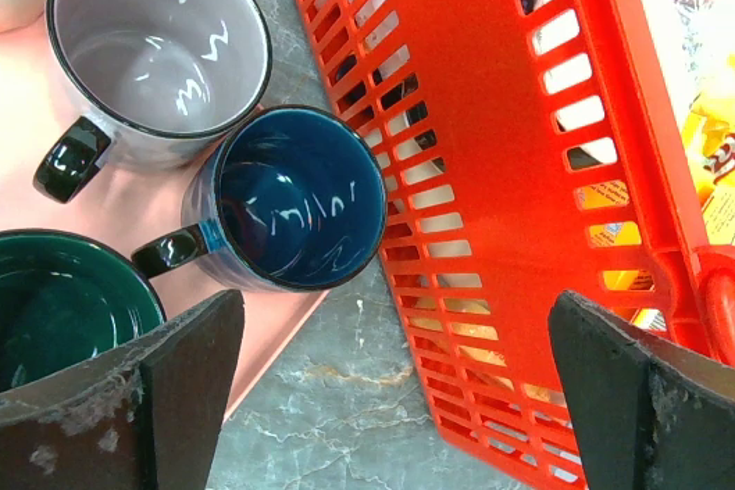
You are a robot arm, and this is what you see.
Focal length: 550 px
Assuming the navy mug @ <285, 206> stays put, should the green mug @ <50, 299> be carried down or up in the picture to reach it? -> Up
Looking at this wrist camera image, in which direction, left or right, would the navy mug @ <285, 206> have to be shifted to sit in line with the gripper? -> Right
The navy mug @ <285, 206> is fixed in place; which horizontal direction should the green mug @ <50, 299> be shifted to reach it? -> Right
Does pushing the gripper 10 cm ahead make its fingertips overshoot the green mug @ <50, 299>? Write 1 for yes and 0 for no. -> 1
Does 6.1 cm of forward motion overshoot the navy mug @ <285, 206>, in terms of where the gripper's fingertips end up? Write 1 for yes and 0 for no. -> 0
